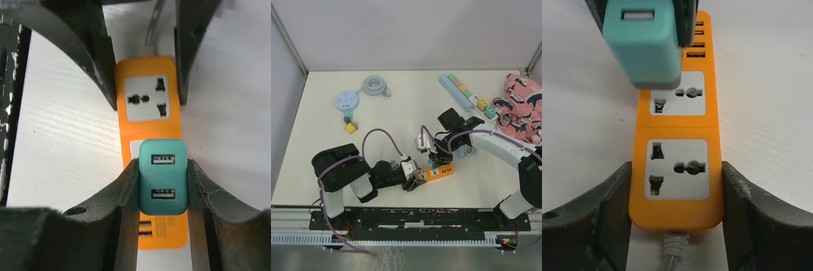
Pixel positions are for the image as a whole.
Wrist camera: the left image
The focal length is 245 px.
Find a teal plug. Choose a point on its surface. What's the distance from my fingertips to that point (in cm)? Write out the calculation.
Where the fingertips would meet: at (163, 163), depth ~ 15.0 cm
Teal plug: at (163, 178), depth ~ 12.6 cm
Ahead = object depth - fingertip depth = 12.6 - 15.0 = -2.4 cm
Right of the fingertips ~ 0.0 cm
Down from the fingertips ~ 0.5 cm
Straight-line distance = sqrt(ahead**2 + right**2 + down**2) = sqrt((-2.4)**2 + 0.0**2 + 0.5**2) = 2.5 cm
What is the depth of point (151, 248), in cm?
20.3
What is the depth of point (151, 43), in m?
0.212
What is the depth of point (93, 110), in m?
0.223
